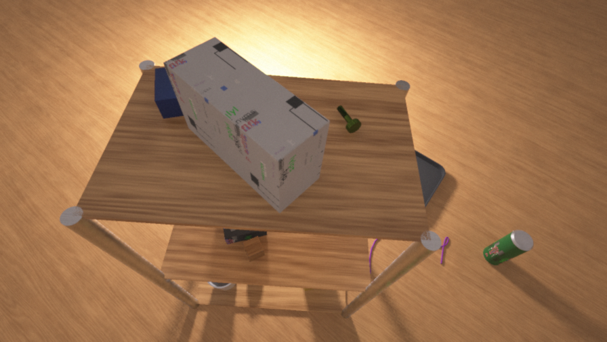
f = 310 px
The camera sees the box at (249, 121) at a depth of 263 mm.
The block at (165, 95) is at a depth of 363 mm.
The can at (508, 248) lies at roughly 758 mm from the camera.
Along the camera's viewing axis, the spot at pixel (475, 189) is 969 mm out.
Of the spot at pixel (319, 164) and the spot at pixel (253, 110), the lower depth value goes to the spot at pixel (253, 110).
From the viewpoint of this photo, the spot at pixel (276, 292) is 766 mm away.
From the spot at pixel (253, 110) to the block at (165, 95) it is 156 mm.
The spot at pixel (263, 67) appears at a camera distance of 1224 mm.
